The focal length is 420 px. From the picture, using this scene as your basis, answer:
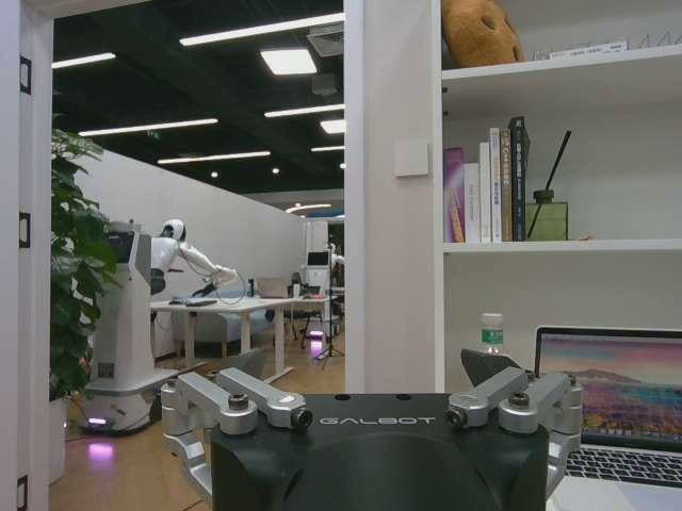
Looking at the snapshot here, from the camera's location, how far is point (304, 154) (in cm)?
682.4

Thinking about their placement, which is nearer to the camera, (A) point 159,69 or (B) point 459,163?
(B) point 459,163

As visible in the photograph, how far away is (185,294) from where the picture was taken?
4.339 m

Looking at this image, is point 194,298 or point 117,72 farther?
point 117,72

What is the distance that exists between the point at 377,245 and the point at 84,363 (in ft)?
6.209

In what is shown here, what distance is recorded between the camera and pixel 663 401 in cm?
62.4

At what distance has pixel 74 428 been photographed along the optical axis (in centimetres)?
266.5

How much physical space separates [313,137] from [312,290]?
3039 millimetres

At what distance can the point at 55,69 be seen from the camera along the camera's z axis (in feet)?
18.080

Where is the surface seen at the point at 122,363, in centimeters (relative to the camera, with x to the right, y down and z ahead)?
(-135.7, 63.2, 257.8)

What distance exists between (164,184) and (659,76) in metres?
4.360

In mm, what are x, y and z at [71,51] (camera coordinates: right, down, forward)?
(-3038, -2365, 4691)

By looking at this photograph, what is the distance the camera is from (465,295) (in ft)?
3.441

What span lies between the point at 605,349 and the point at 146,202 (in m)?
4.265

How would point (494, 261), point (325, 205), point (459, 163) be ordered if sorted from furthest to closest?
point (325, 205) > point (494, 261) > point (459, 163)

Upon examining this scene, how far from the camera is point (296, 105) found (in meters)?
6.173

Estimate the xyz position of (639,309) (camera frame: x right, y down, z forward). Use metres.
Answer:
(0.681, 0.110, 0.952)

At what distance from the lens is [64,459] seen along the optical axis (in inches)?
82.83

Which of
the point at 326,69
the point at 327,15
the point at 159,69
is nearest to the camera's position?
the point at 327,15

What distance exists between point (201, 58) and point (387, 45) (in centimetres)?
475.4

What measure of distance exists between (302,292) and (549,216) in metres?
3.966

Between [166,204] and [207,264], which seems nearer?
[207,264]

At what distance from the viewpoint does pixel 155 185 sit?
4258 millimetres
